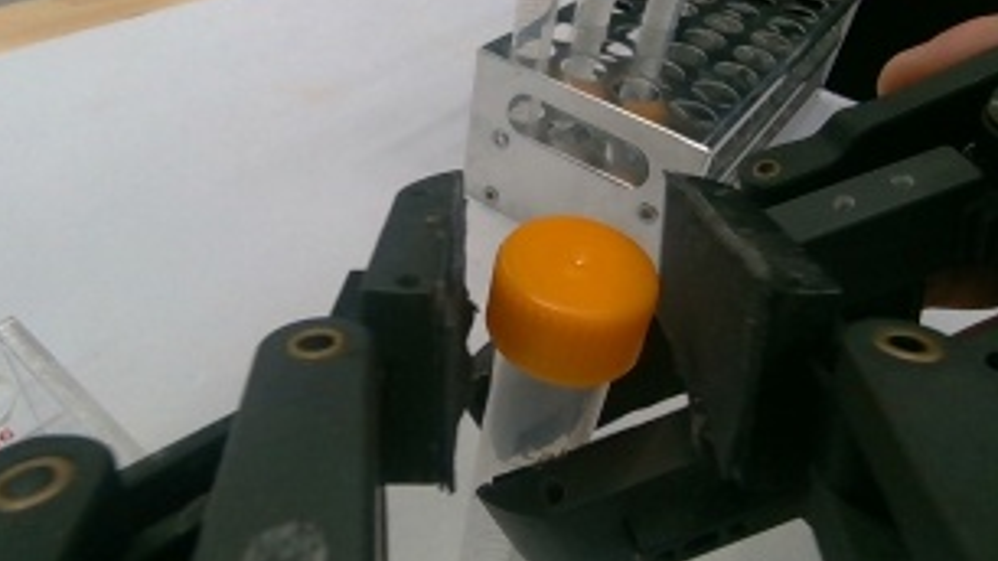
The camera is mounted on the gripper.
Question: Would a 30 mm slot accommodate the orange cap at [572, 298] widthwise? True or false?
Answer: True

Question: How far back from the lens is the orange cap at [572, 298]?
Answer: About 3.3 in

